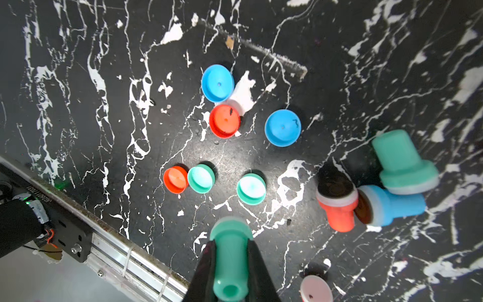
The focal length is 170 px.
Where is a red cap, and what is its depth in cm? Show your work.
Pixel: (175, 179)
Edge pixels: (174, 166), (177, 193)
Span in the image = sqrt((177 - 174)^2 + (193 - 166)^2) = 27 px
True span ≈ 2.9 cm
Distance from the camera = focal length * true span / span in the image = 170 * 2.9 / 27 = 18.3 cm
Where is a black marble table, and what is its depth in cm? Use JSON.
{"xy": [78, 78], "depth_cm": 18.0}
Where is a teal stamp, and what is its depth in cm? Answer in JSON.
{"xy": [230, 271], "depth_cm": 7.8}
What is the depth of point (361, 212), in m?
0.119
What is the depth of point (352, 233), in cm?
14.3
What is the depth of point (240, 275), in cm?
7.7
